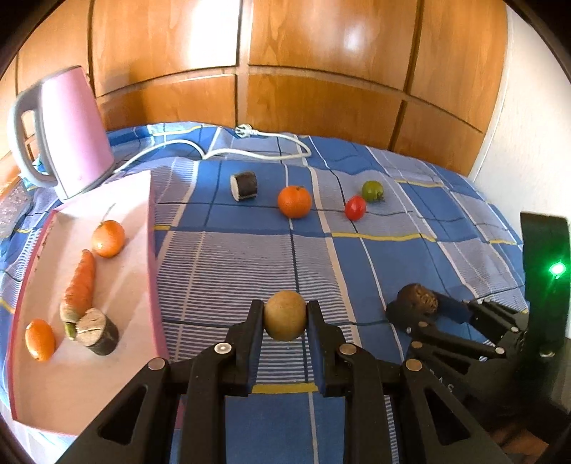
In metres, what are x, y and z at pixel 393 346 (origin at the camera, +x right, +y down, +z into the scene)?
(0.088, 0.078, 0.147)

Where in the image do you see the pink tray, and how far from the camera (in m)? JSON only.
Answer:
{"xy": [118, 357], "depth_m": 0.114}

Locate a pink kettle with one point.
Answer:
(71, 132)

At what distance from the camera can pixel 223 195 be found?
10.49 inches

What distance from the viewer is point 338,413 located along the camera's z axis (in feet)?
0.37

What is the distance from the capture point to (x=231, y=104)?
1.248ft

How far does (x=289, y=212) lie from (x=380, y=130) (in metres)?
0.40

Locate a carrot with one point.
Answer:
(80, 286)

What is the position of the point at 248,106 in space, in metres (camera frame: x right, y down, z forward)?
(-0.075, -0.301, 0.391)

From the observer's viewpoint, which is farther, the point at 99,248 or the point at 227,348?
the point at 99,248

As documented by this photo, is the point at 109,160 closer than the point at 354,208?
No

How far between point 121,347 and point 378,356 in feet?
0.65

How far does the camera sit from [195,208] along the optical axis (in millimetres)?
243

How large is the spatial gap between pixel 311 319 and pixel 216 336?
82 millimetres

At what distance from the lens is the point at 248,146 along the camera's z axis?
36.6 cm

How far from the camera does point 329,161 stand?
0.36m

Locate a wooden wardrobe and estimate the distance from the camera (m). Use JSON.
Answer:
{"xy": [321, 71], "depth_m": 0.342}

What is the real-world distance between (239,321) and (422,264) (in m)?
0.20

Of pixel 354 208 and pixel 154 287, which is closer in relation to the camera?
pixel 154 287

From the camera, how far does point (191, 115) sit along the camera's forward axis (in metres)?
0.38

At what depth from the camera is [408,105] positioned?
0.39m

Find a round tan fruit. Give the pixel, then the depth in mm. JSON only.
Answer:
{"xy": [286, 314], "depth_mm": 105}
